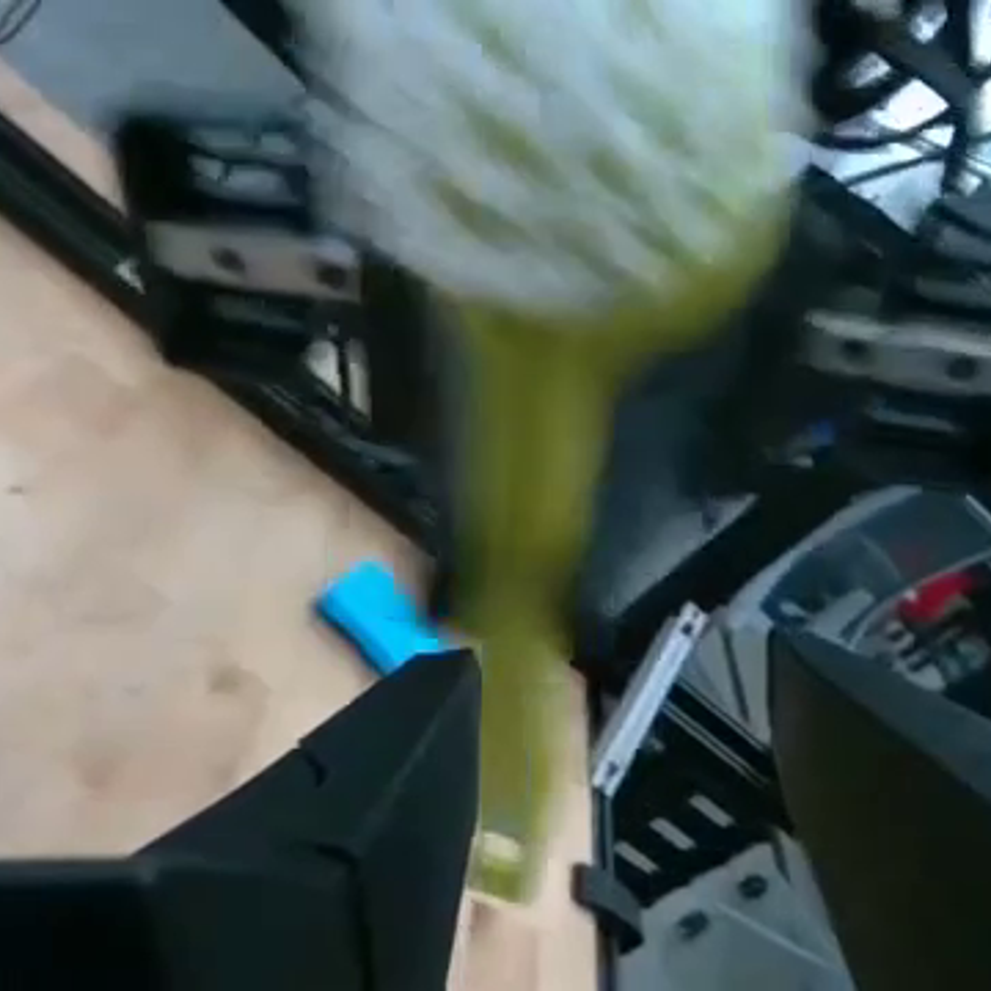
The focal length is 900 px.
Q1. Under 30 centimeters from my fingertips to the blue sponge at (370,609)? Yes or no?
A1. No

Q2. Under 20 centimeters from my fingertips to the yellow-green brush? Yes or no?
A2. Yes

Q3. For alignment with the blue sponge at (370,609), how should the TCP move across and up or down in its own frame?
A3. 10.8 centimeters left, 18.3 centimeters down

